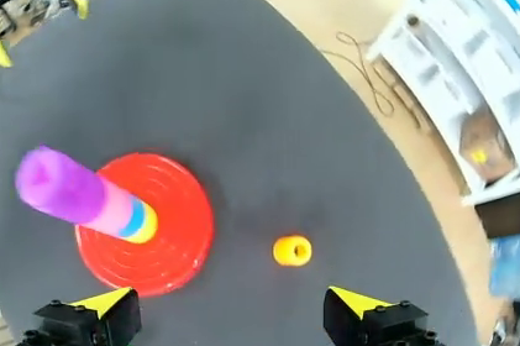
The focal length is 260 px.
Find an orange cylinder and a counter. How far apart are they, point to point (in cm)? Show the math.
Orange cylinder: pixel (293, 250), depth ≈ 26.3 cm
Counter: pixel (234, 74), depth ≈ 35.2 cm
Offset in the image plane ≈ 24.4 cm
Depth offset = 35.2 - 26.3 = 8.9 cm
Straight-line distance = √(offset in the image plane² + depth offset²) = √(24.4² + 8.9²) = 26.0 cm
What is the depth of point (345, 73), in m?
1.232
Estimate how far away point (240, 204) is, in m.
0.318
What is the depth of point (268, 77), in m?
0.356
